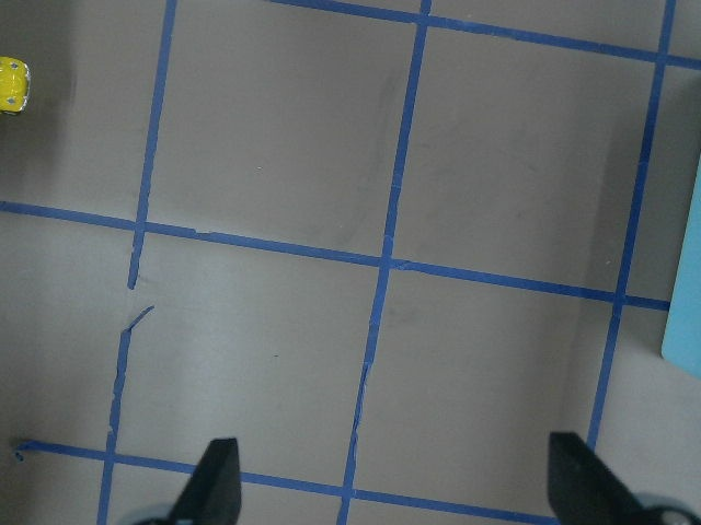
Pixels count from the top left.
### Between point (x=310, y=341) and point (x=48, y=190), what's the distance (cm)? A rough figure will do.
30 centimeters

### Let me check the distance from point (x=310, y=416) to point (x=398, y=156). In cm, please. A rough figure will do.
28 centimeters

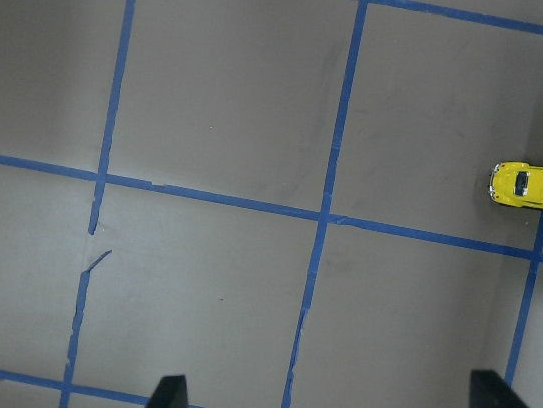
### Between point (x=473, y=175) and point (x=311, y=201), what's the distance (cm)? A rough figure will do.
18 centimeters

### Let me check the distance from point (x=422, y=2) to point (x=377, y=23). In cm, please. A rough figure will do.
5 centimeters

